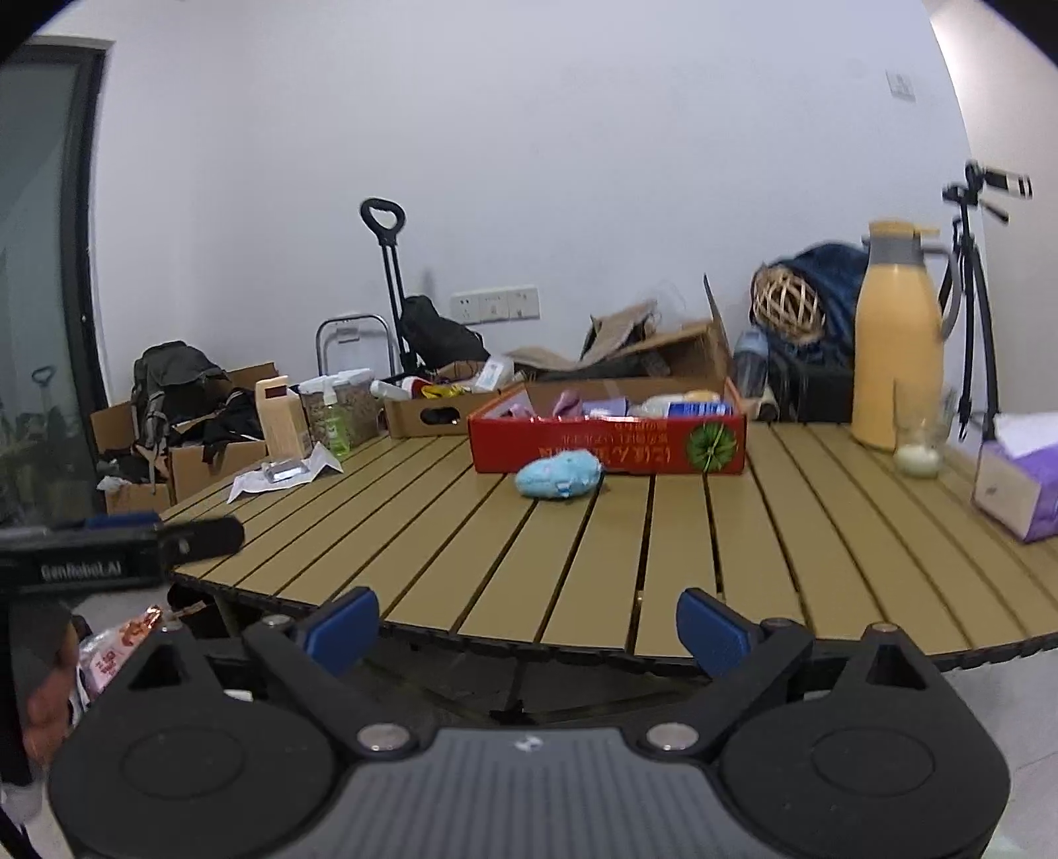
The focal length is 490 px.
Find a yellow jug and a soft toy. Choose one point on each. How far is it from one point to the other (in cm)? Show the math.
Yellow jug: pixel (896, 344), depth ≈ 47.5 cm
Soft toy: pixel (559, 474), depth ≈ 49.0 cm
Difference across the image ≈ 46.1 cm
Depth difference = 49.0 − 47.5 = 1.5 cm
Distance = √(difference across the image² + depth difference²) = √(46.1² + 1.5²) = 46.1 cm
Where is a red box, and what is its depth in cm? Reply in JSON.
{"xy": [609, 440], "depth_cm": 54.1}
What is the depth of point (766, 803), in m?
0.041
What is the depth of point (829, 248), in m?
0.893
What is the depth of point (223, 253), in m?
1.435
